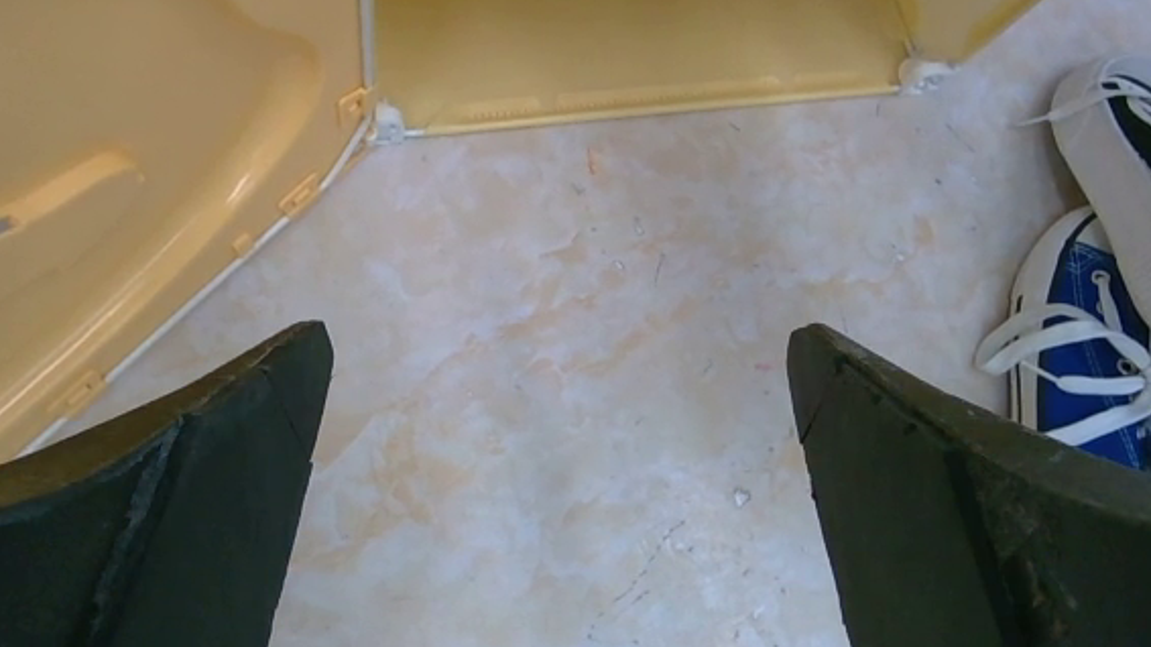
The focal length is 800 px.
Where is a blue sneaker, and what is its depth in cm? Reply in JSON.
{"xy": [1099, 383], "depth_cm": 38.8}
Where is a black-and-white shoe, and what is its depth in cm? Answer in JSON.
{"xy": [1121, 114], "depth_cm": 45.2}
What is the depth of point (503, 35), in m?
0.45
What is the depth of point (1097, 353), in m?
0.40
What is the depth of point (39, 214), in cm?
24.2
